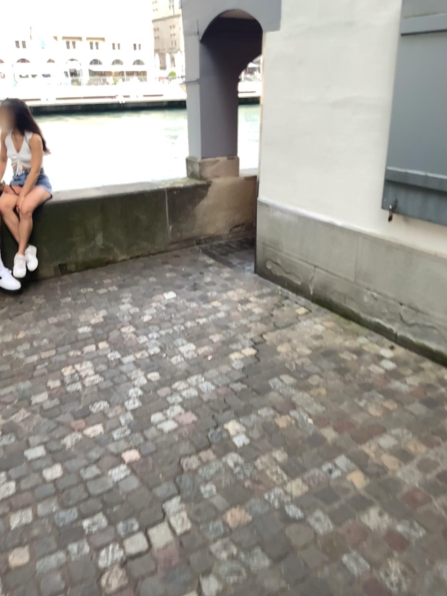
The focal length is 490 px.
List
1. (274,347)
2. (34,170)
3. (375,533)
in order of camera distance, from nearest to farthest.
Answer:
(375,533)
(274,347)
(34,170)

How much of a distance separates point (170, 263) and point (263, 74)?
189 cm

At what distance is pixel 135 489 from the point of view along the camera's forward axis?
2.11 metres

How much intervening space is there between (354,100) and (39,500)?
9.42 feet

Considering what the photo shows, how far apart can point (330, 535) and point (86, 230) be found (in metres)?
3.67

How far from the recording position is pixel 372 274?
3340 mm

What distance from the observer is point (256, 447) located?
232cm

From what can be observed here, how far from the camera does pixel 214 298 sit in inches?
157

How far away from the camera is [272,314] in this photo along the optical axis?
3670 millimetres

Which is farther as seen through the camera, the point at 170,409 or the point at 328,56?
the point at 328,56

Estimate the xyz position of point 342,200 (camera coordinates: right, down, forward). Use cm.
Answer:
(84, -64, 345)

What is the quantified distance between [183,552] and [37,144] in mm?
3832

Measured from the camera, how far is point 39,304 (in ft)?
13.1

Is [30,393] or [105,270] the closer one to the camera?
[30,393]

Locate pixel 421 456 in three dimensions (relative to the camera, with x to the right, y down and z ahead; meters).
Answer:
(0.89, 0.74, 2.20)

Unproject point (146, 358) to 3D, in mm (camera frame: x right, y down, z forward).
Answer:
(-485, 429, 3154)

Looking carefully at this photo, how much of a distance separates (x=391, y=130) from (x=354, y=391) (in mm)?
1562

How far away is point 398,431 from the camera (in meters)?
2.38

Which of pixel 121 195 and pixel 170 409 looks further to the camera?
pixel 121 195

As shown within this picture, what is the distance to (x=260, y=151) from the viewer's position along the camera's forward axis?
416 centimetres

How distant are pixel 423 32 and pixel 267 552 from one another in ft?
8.36

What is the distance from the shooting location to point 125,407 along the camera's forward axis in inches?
105

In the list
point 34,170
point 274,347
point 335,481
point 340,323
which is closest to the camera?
point 335,481
